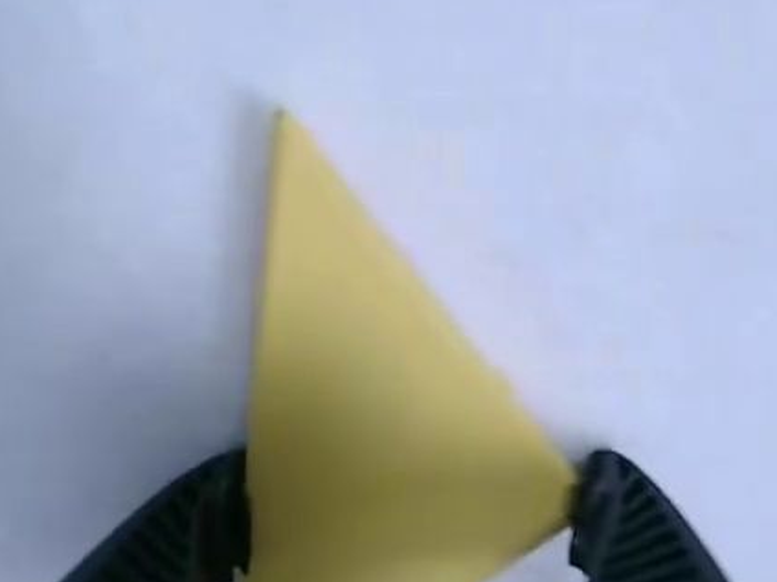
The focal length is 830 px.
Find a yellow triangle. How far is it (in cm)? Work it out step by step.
Location: (403, 476)
Edge pixels: (250, 428), (555, 451)
Span in pixels = √((555 - 250)² + (451 - 428)²) = 306 px
True span ≈ 4.9 cm
Depth = focal length · true span / span in pixels = 830 · 4.9 / 306 = 13.3 cm
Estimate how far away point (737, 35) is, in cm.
11.6
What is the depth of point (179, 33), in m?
0.108
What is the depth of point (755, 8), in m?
0.115
